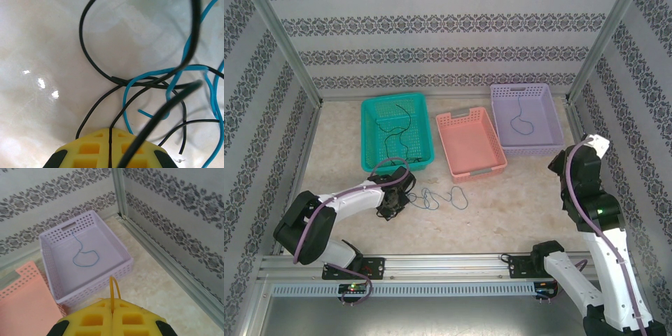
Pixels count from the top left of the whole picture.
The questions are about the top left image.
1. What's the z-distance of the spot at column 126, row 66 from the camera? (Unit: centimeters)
7.7 centimetres.
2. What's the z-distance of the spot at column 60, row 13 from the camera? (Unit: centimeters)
6.7 centimetres.
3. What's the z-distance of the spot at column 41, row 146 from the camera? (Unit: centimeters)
8.8 centimetres.
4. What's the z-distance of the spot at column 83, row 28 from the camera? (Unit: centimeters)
6.9 centimetres.
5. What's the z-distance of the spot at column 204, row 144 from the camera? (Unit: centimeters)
9.7 centimetres.
